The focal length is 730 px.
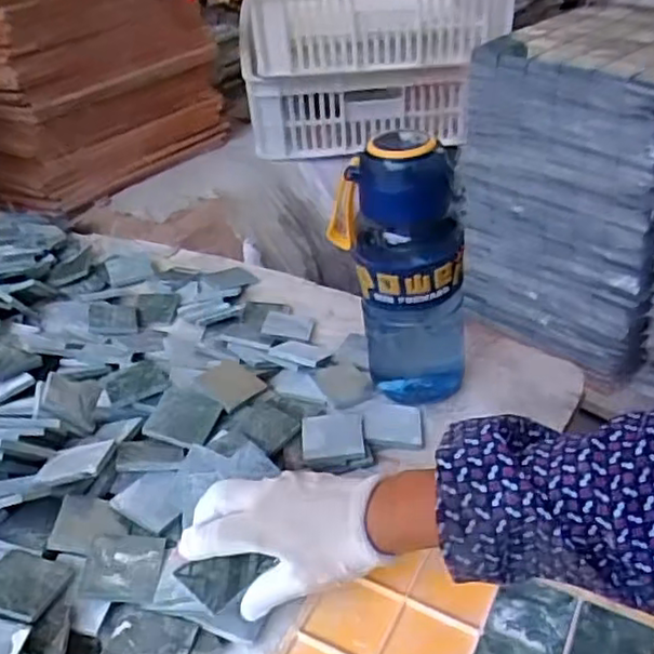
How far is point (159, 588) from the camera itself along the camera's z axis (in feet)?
1.545

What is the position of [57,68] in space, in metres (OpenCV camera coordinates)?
(-0.386, -0.372, 1.080)

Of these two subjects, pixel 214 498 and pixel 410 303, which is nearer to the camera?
pixel 214 498

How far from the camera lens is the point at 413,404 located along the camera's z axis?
2.057ft

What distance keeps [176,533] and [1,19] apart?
2.602 ft

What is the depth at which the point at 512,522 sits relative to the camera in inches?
15.31

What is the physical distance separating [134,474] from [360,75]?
92.5 cm

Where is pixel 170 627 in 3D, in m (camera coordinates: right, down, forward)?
(-0.097, 0.188, 0.456)

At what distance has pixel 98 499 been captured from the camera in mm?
530

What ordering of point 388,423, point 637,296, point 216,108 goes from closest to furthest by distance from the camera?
point 388,423, point 637,296, point 216,108

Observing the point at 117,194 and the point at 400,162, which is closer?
the point at 400,162

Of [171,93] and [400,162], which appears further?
[171,93]

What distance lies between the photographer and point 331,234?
0.590 meters

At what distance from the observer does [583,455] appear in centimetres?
39.3

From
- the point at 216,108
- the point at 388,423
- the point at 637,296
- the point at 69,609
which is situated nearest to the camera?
the point at 69,609

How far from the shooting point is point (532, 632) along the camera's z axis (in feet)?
1.468

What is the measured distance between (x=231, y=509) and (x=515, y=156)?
0.854 meters

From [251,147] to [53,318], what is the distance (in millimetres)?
705

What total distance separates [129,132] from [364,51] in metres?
0.431

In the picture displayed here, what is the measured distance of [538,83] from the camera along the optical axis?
41.52 inches

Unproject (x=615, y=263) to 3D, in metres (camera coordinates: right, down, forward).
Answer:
(0.434, -0.096, 1.071)

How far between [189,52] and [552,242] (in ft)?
2.407

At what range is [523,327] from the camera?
129.4 cm
